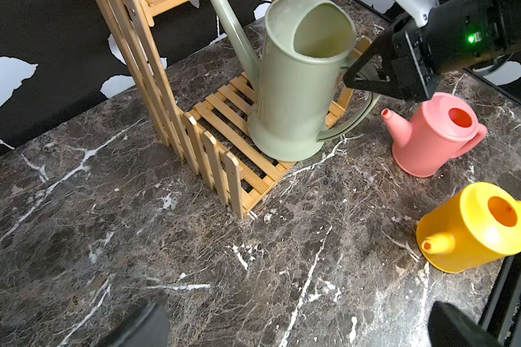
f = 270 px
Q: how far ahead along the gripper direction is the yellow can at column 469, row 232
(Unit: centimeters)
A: The yellow can at column 469, row 232 is 21.0 centimeters ahead.
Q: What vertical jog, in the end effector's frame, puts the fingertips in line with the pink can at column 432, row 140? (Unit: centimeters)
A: The up/down offset of the pink can at column 432, row 140 from the tool axis, in the gripper's frame, is 8.3 centimeters down.
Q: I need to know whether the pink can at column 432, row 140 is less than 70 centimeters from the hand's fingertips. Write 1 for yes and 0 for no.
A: 1
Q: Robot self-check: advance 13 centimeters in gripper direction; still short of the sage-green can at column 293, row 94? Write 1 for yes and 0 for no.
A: 1
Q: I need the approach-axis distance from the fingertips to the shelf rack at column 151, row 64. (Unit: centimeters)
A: About 23.4 centimeters.
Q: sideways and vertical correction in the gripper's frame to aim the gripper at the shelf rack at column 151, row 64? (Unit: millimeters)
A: In gripper coordinates, pointing the fingers straight at the shelf rack at column 151, row 64 calls for a shift of 153 millimeters to the left and 44 millimeters up.
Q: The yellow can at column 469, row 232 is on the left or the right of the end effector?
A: Confirmed: right.
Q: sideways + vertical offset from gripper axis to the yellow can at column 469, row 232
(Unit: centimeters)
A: It's 22.3 centimeters to the right and 14.6 centimeters down in the gripper's frame.
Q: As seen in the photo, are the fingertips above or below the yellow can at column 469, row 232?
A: The fingertips appear below the yellow can at column 469, row 232 in the photo.
